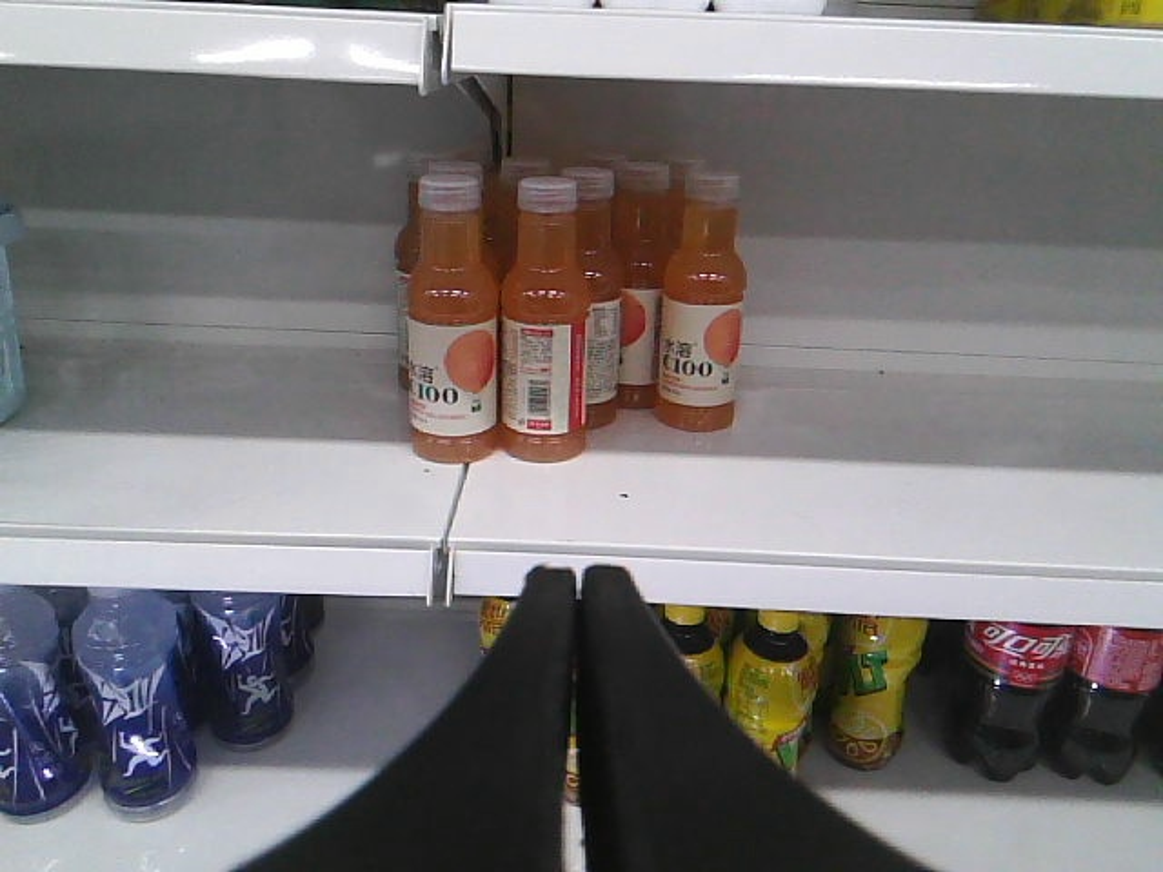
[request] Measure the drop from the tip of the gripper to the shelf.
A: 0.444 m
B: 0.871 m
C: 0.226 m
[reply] C
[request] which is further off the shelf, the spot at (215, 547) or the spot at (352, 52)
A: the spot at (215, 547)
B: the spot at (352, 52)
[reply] B
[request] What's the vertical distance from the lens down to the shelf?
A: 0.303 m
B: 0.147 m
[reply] A
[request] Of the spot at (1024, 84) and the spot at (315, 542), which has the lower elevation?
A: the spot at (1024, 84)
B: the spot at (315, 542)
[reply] B
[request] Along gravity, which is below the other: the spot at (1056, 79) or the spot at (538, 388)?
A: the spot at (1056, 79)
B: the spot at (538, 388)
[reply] B
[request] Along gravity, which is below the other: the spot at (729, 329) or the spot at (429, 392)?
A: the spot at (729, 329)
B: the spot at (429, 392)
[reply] B
